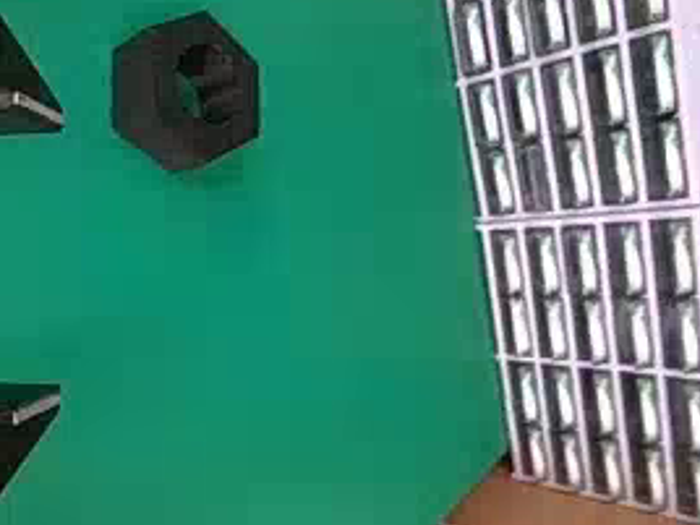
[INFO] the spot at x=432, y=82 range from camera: 629 millimeters
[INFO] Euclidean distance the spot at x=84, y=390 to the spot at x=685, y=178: 539 millimeters
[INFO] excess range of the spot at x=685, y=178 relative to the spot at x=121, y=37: 192 millimeters
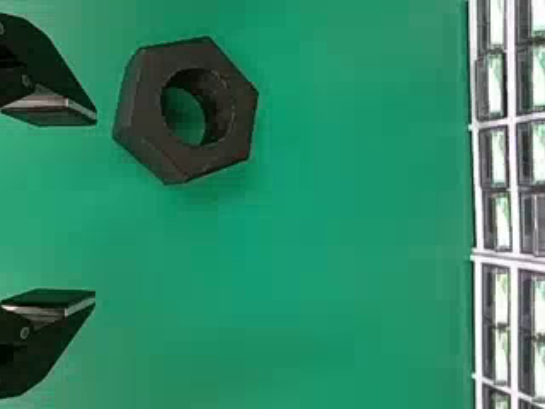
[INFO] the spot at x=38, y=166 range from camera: 230 millimeters
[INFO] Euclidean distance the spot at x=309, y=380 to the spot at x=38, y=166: 296 millimeters
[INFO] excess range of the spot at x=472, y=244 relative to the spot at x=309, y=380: 142 millimeters
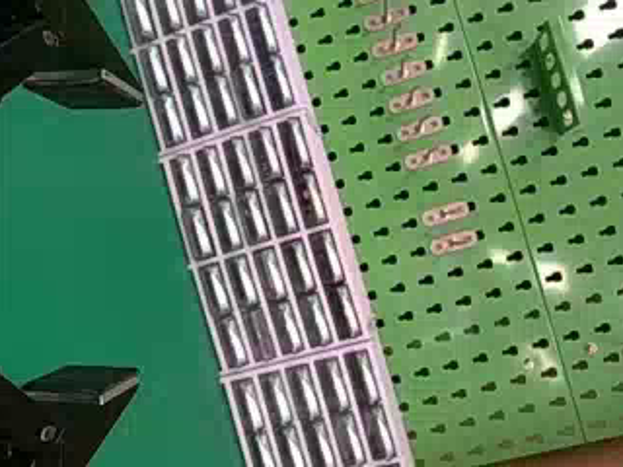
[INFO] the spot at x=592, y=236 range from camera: 653 millimeters
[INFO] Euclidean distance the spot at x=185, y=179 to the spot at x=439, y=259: 422 millimeters
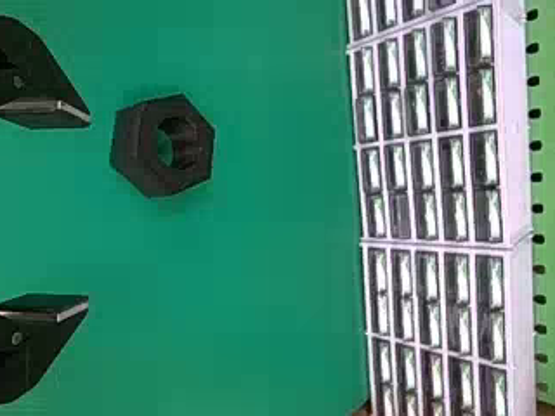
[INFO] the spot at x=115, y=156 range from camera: 335 millimeters
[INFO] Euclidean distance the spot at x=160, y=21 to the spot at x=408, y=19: 381 millimeters
